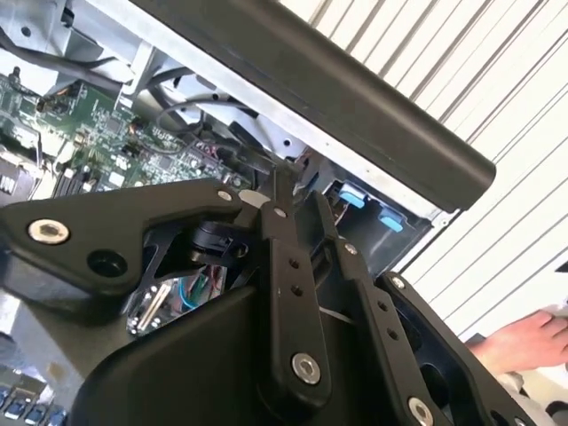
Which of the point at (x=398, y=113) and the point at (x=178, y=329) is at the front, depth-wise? point at (x=178, y=329)
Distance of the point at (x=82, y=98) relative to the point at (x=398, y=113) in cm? 29.7
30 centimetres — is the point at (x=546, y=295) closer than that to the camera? no
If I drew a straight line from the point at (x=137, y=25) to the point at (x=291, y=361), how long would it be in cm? 17.1
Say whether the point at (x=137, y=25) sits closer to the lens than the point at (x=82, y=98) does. yes
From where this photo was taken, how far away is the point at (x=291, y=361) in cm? 6.5
